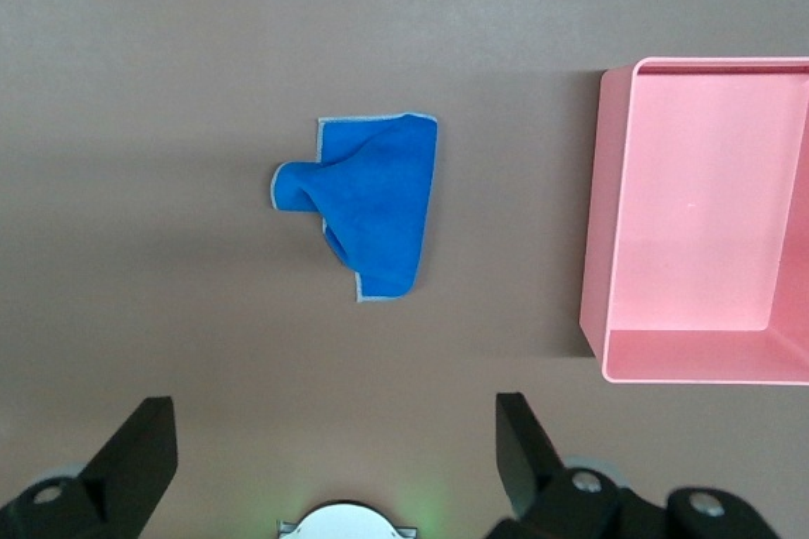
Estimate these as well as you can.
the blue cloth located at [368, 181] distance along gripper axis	42.0 centimeters
